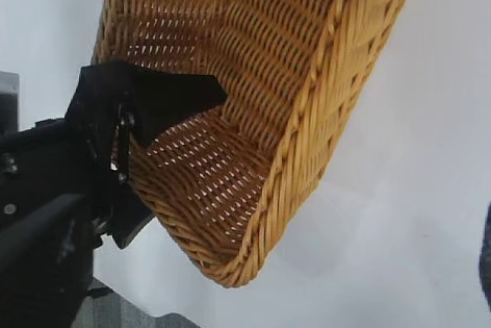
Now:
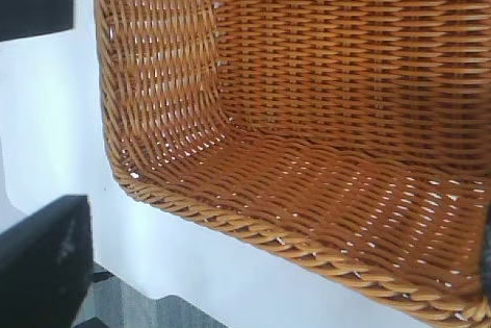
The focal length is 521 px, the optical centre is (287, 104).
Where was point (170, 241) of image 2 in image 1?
[170, 255]
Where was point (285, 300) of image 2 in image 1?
[285, 317]
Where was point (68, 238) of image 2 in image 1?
on the gripper
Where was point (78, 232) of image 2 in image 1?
on the gripper
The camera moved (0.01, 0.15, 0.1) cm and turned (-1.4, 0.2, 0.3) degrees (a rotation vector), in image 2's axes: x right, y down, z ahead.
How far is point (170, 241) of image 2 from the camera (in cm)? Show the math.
In image 1: (170, 255)
Lens distortion: small
Without the rotation = (170, 255) rotated by (1.4, -0.2, -0.3) degrees = (170, 242)
Disparity in y = 242 − 241 = 1 px, too small to triangulate
Estimated depth ≈ 48.0 cm
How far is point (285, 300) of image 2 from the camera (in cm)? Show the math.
In image 1: (285, 317)
Lens distortion: small
Without the rotation = (285, 317) rotated by (1.4, -0.2, -0.3) degrees = (284, 302)
Disparity in y = 302 − 300 = 2 px, too small to triangulate
Estimated depth ≈ 39.0 cm
